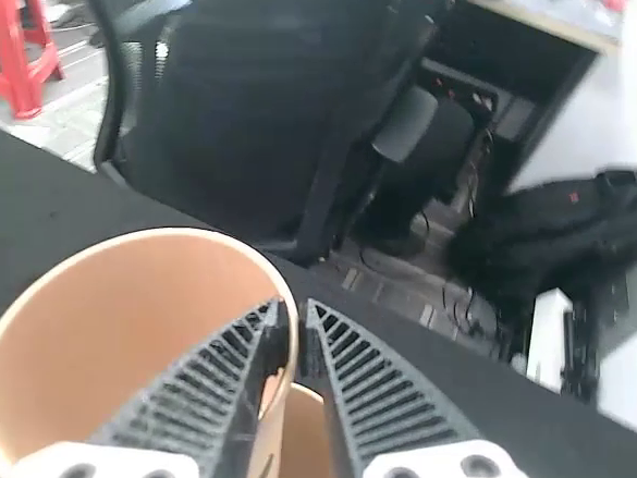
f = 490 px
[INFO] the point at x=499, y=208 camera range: 123.9 centimeters
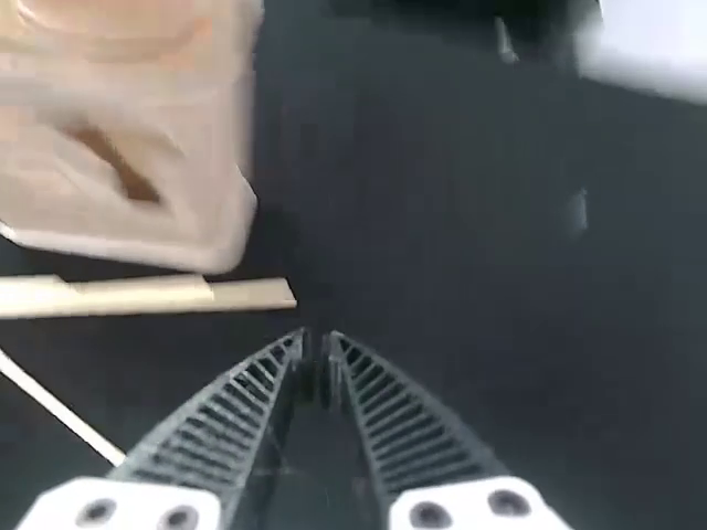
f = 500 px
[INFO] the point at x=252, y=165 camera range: 33.4 centimeters
